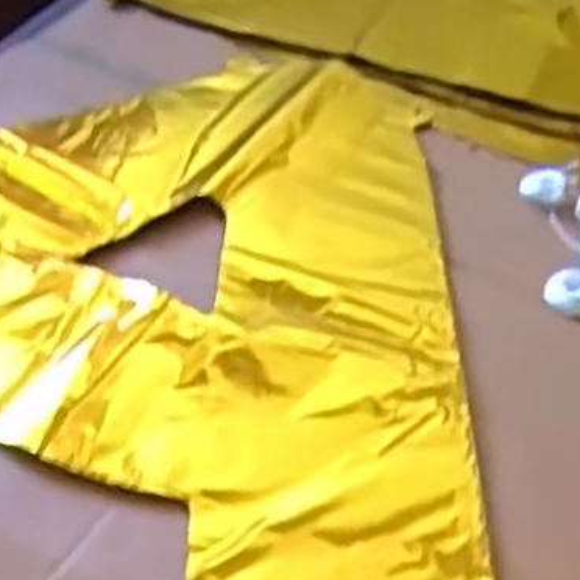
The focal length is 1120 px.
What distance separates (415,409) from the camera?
46.6 centimetres

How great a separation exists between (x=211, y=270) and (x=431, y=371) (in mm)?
110

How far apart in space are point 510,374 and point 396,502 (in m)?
0.09

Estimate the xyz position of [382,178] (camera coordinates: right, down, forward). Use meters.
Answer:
(0.046, -0.056, 0.561)

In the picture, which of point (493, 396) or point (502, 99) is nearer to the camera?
point (493, 396)

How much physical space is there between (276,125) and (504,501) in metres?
0.24

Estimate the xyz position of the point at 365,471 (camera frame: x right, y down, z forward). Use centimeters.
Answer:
(2.9, 7.1, 44.5)

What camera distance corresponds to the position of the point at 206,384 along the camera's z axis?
47.0cm

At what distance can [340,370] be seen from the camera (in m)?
0.48

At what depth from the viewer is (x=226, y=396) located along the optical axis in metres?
0.47

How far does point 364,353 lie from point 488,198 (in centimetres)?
12.4

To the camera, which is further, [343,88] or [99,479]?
[343,88]

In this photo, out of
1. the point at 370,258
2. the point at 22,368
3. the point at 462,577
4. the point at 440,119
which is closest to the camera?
the point at 462,577

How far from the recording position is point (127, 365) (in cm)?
47.2

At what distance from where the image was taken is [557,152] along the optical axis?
0.60 meters

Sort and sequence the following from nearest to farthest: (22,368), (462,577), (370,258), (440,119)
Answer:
(462,577)
(22,368)
(370,258)
(440,119)

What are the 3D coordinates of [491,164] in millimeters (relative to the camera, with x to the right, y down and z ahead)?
(103, -65, 583)

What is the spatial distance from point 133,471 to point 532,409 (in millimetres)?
167

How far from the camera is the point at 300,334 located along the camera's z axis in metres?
0.49

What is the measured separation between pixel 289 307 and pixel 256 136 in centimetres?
11.9

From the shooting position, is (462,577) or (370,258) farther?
(370,258)

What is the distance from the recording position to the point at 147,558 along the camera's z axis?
1.366 ft

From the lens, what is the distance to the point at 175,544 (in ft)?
1.38
